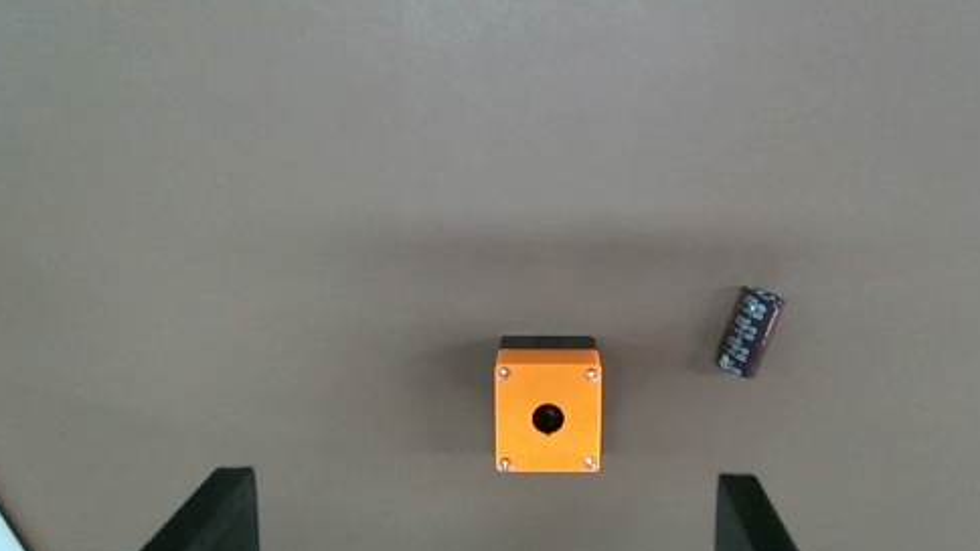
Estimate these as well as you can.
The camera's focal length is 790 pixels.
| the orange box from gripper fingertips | 0.39 metres. |
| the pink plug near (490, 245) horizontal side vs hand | Can't see any pink plug. |
